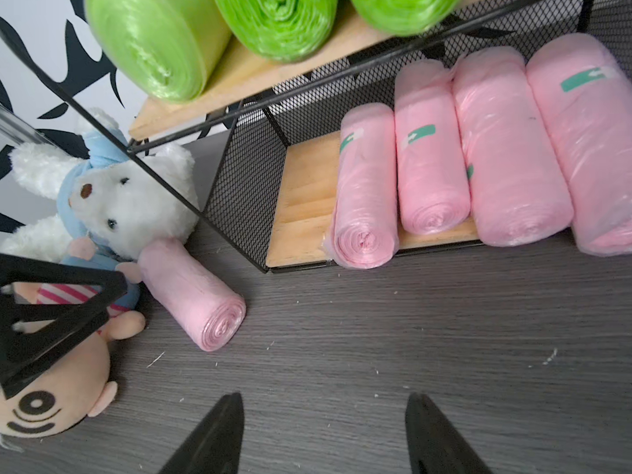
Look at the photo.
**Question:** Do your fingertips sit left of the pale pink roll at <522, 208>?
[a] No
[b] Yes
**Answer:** [b] Yes

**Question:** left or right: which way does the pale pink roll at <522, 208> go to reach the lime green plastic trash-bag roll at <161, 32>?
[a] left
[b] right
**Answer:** [a] left

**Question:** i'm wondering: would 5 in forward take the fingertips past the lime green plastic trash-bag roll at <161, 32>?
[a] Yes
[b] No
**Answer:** [a] Yes

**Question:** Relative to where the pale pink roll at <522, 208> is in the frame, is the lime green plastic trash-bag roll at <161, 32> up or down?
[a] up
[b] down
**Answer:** [a] up

